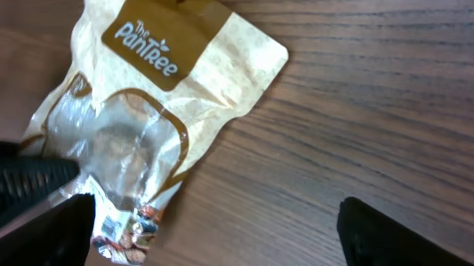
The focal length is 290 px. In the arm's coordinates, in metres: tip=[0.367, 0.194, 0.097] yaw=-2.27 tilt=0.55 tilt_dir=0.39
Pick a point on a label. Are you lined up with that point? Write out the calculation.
Label: pixel (164, 28)
Going straight down, the gripper lands at: (298, 132)
Error right in the picture ≈ -0.090 m
Error up in the picture ≈ 0.067 m
Picture right, in the arm's axes = (cos(yaw), sin(yaw)) = (cos(-2.27), sin(-2.27)) = (-0.644, -0.765)
Picture up, in the arm's axes = (-sin(yaw), cos(yaw)) = (0.765, -0.644)
Move = error right × picture right + error up × picture up = -0.090 × (-0.644, -0.765) + 0.067 × (0.765, -0.644) = (0.109, 0.026) m
Target = tip + move = (0.367, 0.194) + (0.109, 0.026) = (0.476, 0.220) m
Distance to move = √(0.109² + 0.026²) = 0.112 m
Lined up (within 0.02 m)? 0.112 ≥ 0.02, so no
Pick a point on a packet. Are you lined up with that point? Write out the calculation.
Packet: pixel (176, 67)
Going straight down, the gripper lands at: (298, 132)
Error right in the picture ≈ -0.080 m
Error up in the picture ≈ 0.041 m
Picture right, in the arm's axes = (cos(yaw), sin(yaw)) = (cos(-2.27), sin(-2.27)) = (-0.644, -0.765)
Picture up, in the arm's axes = (-sin(yaw), cos(yaw)) = (0.765, -0.644)
Move = error right × picture right + error up × picture up = -0.080 × (-0.644, -0.765) + 0.041 × (0.765, -0.644) = (0.083, 0.035) m
Target = tip + move = (0.367, 0.194) + (0.083, 0.035) = (0.450, 0.229) m
Distance to move = √(0.083² + 0.035²) = 0.090 m
Lined up (within 0.02 m)? 0.090 ≥ 0.02, so no
